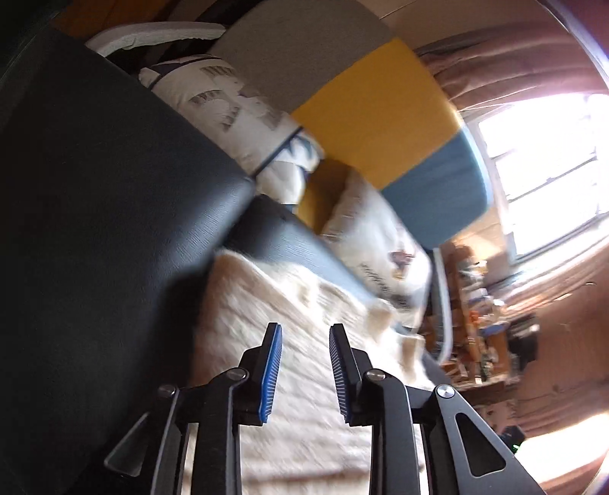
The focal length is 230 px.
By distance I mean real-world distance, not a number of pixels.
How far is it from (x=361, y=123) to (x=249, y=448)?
2.498 ft

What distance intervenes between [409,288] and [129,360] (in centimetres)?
75.5

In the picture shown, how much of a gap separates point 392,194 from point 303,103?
1.387 feet

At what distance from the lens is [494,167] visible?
825 mm

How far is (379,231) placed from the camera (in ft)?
2.09

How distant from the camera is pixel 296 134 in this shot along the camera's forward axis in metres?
0.52

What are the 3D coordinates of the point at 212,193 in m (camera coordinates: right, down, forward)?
(-0.087, -0.071, 0.205)

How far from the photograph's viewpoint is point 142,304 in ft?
0.43

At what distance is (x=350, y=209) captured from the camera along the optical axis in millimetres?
622

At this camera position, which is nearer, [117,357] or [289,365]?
[117,357]

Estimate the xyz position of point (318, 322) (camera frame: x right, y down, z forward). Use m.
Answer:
(0.013, 0.048, 0.203)

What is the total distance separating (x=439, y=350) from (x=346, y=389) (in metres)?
0.74

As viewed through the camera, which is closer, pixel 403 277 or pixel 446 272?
pixel 403 277

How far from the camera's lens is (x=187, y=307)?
0.510 feet

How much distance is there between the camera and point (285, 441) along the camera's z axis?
14.1 cm

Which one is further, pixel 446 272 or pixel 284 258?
pixel 446 272

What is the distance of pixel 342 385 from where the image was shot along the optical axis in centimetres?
8.2
